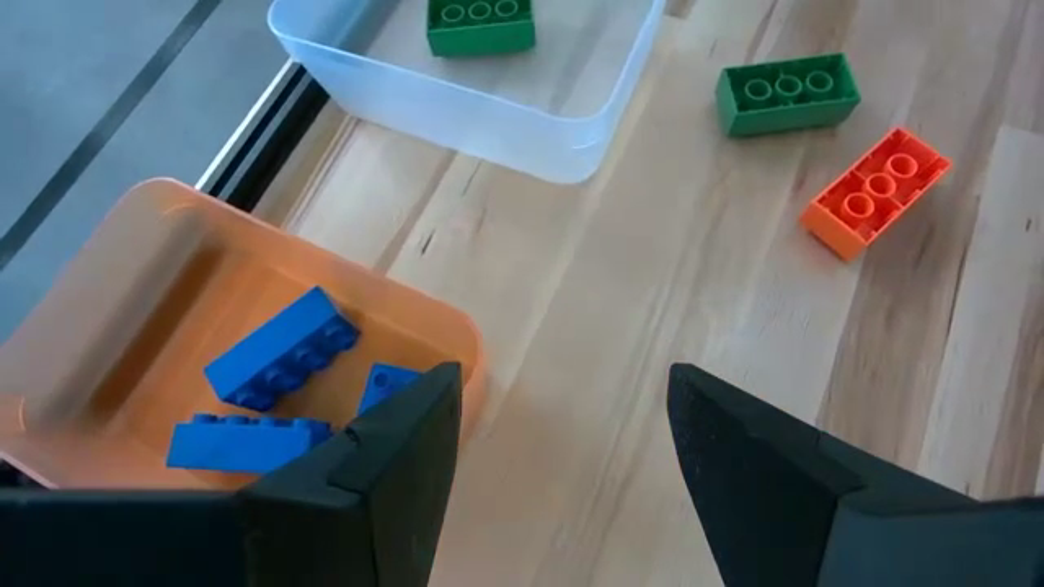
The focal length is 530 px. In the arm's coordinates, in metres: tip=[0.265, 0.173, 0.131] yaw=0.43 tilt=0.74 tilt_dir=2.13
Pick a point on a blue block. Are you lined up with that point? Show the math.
Blue block: pixel (287, 349)
Spot straight below the gripper: (585, 456)
Offset right in the picture: about -0.130 m
Offset up in the picture: about 0.044 m
Picture right, in the arm's axes = (cos(yaw), sin(yaw)) = (cos(0.43), sin(0.43)) = (0.909, 0.417)
Picture up, in the arm's axes = (-sin(yaw), cos(yaw)) = (-0.417, 0.909)
Move = offset right * picture right + offset up * picture up = -0.130 * (0.909, 0.417) + 0.044 * (-0.417, 0.909) = (-0.137, -0.014) m
Target = tip + move = (0.265, 0.173) + (-0.137, -0.014) = (0.128, 0.159) m
Length of the move = sqrt((-0.137)^2 + (-0.014)^2) = 0.138 m
Lined up (within 0.02 m)? 0.138 >= 0.02, so no
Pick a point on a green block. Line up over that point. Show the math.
Green block: pixel (791, 95)
Spot straight below the gripper: (585, 456)
Offset right in the picture: about 0.115 m
Offset up in the picture: about 0.176 m
Picture right, in the arm's axes = (cos(yaw), sin(yaw)) = (cos(0.43), sin(0.43)) = (0.909, 0.417)
Picture up, in the arm's axes = (-sin(yaw), cos(yaw)) = (-0.417, 0.909)
Move = offset right * picture right + offset up * picture up = 0.115 * (0.909, 0.417) + 0.176 * (-0.417, 0.909) = (0.031, 0.208) m
Target = tip + move = (0.265, 0.173) + (0.031, 0.208) = (0.296, 0.381) m
Length of the move = sqrt(0.031^2 + 0.208^2) = 0.210 m
Lined up before moving (within 0.02 m)? 0.210 >= 0.02, so no
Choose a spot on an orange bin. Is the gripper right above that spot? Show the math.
Orange bin: pixel (186, 271)
Spot straight below the gripper: (585, 456)
Offset right in the picture: about -0.206 m
Offset up in the picture: about 0.095 m
Picture right, in the arm's axes = (cos(yaw), sin(yaw)) = (cos(0.43), sin(0.43)) = (0.909, 0.417)
Picture up, in the arm's axes = (-sin(yaw), cos(yaw)) = (-0.417, 0.909)
Move = offset right * picture right + offset up * picture up = -0.206 * (0.909, 0.417) + 0.095 * (-0.417, 0.909) = (-0.227, 0.000) m
Target = tip + move = (0.265, 0.173) + (-0.227, 0.000) = (0.038, 0.173) m
Length of the move = sqrt((-0.227)^2 + 0.000^2) = 0.227 m
Lined up (within 0.02 m)? 0.227 >= 0.02, so no
